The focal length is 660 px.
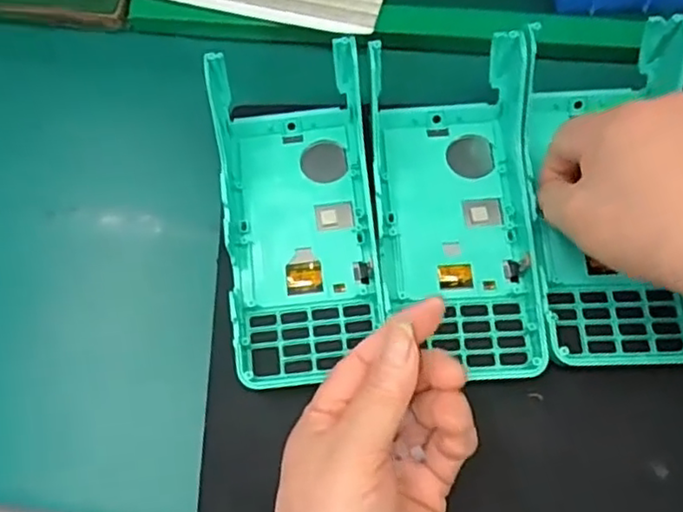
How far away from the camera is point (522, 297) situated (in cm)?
33.3

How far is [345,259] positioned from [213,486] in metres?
0.129

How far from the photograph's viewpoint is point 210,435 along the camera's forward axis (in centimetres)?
31.7

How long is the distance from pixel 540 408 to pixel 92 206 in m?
0.466

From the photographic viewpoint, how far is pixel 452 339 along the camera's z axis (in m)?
0.329

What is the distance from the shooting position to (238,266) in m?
0.343

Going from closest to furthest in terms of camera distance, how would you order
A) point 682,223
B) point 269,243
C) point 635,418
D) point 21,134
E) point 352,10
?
1. point 682,223
2. point 635,418
3. point 269,243
4. point 352,10
5. point 21,134

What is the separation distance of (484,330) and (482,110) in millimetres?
126

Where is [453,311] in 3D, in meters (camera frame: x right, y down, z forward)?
(0.056, 0.028, 0.334)

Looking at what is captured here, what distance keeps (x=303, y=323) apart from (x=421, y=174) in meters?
0.103

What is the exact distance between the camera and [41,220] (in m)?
0.595

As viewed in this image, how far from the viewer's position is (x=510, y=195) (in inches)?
13.89

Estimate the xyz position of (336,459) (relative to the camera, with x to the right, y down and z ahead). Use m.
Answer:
(-0.002, 0.076, 0.246)

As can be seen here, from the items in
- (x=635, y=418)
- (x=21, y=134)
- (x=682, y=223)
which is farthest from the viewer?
(x=21, y=134)

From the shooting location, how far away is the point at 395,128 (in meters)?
0.373

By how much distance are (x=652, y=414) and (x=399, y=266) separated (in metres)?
0.136

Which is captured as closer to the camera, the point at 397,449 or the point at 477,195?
the point at 397,449

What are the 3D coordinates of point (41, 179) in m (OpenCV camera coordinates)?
(-0.277, -0.071, 0.597)

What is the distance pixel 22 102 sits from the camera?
58.0 cm

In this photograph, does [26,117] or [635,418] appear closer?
[635,418]

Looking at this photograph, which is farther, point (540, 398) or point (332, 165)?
point (332, 165)

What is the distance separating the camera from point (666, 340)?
12.82 inches

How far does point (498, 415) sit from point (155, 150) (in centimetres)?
45.3
